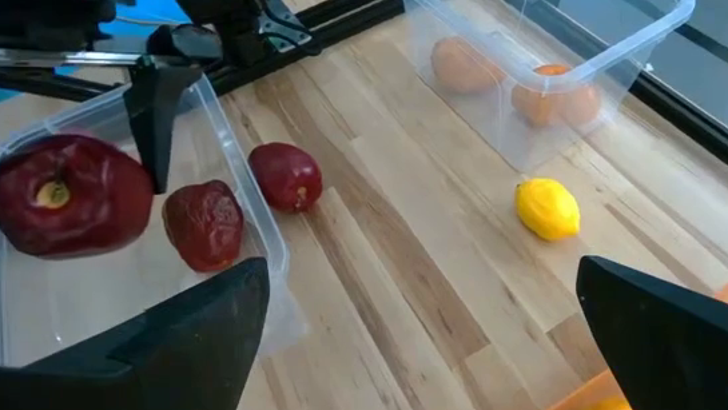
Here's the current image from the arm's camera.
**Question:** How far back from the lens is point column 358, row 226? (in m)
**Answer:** ~0.461 meters

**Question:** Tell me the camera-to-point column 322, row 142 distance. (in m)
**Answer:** ~0.532 meters

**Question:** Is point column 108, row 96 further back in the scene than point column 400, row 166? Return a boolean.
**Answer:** false

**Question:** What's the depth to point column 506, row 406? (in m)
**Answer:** ~0.349 meters

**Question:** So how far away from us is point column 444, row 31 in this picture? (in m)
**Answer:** ~0.445 meters

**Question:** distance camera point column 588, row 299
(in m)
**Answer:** ~0.100 meters

